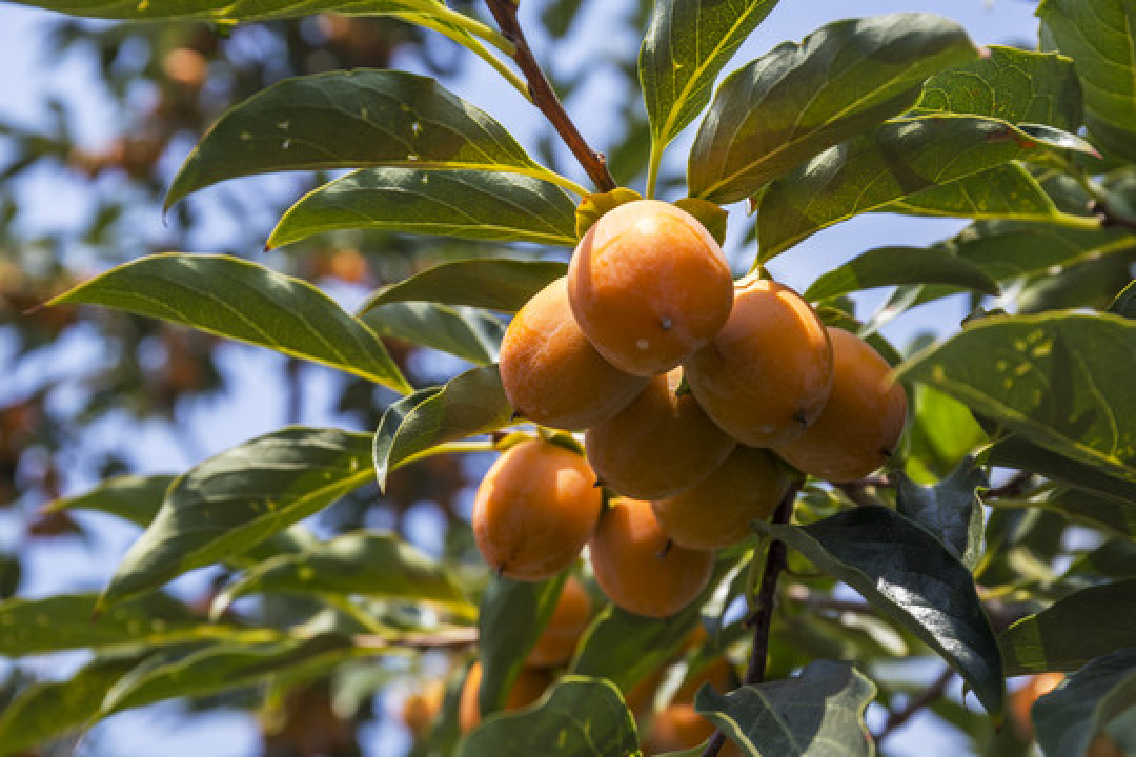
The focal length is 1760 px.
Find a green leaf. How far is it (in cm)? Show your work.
Location: (352, 133)
Edge pixels: (205, 137), (550, 171)
Apparent size = sqrt((550 - 205)^2 + (171 - 137)^2) = 347 px
Real size ≈ 11.0 cm
Distance = focal length * real size / apparent size = 1760 * 11.0 / 347 = 55.8 cm
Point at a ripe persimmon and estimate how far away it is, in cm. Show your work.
Location: (648, 287)
Edge pixels: (642, 200), (655, 373)
Apparent size = sqrt((655 - 642)^2 + (373 - 200)^2) = 173 px
Real size ≈ 5.0 cm
Distance = focal length * real size / apparent size = 1760 * 5.0 / 173 = 50.9 cm
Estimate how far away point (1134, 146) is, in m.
0.642
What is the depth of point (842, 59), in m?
0.522
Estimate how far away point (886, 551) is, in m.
0.541
